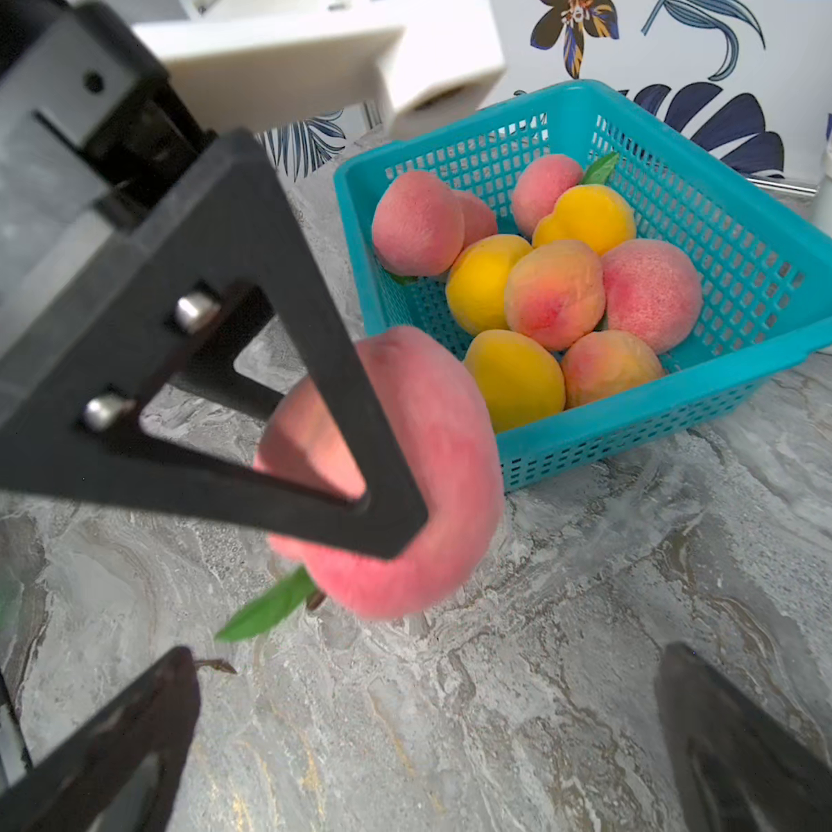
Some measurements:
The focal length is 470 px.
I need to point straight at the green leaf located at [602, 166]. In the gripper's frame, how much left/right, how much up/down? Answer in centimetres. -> 14.5 to the right, 8.2 up
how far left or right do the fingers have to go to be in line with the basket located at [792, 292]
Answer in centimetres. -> 20.9 to the right
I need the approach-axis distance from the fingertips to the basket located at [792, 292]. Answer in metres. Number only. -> 0.210
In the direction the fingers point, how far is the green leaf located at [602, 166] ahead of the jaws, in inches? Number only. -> 15.3
